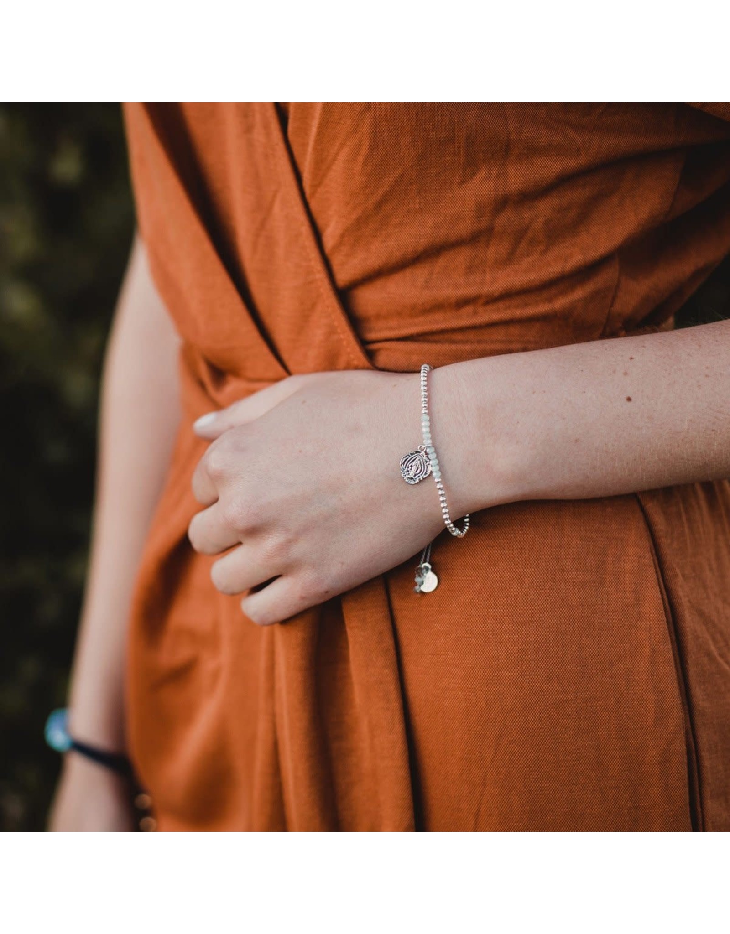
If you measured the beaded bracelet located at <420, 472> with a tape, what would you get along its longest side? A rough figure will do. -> Somewhere around 8 centimeters.
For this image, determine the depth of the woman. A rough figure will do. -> That's 39 centimeters.
